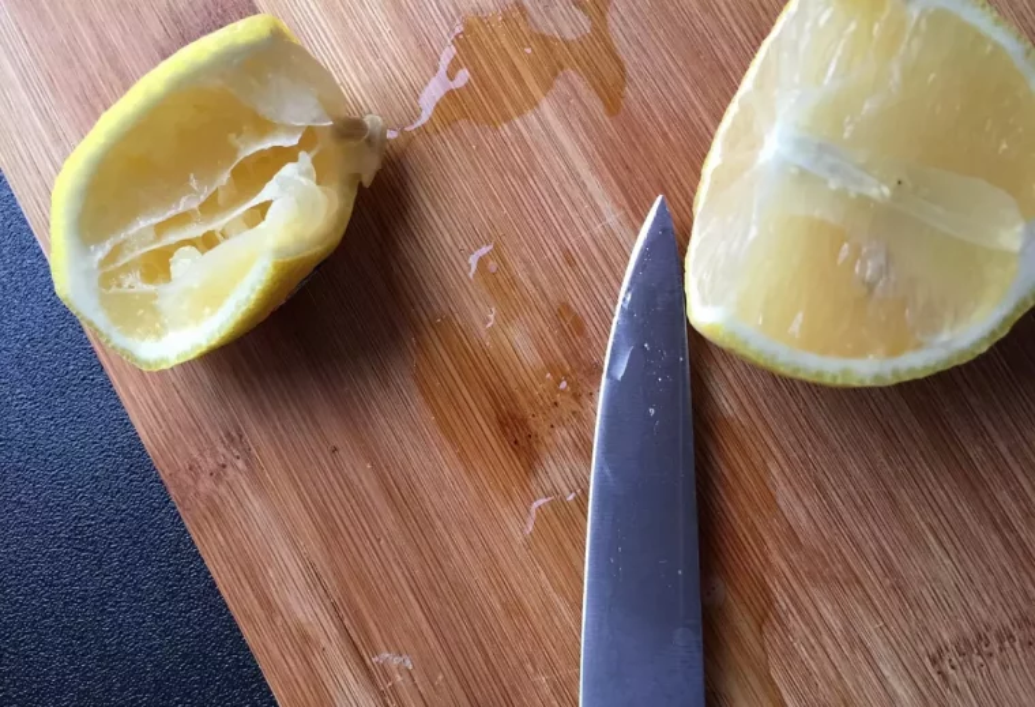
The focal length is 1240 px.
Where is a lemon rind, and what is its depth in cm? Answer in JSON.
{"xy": [94, 154], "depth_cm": 23.7}
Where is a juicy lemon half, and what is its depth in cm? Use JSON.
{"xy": [209, 195], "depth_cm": 24.7}
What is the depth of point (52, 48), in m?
0.262
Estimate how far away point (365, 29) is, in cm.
25.6
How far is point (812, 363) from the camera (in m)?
0.225
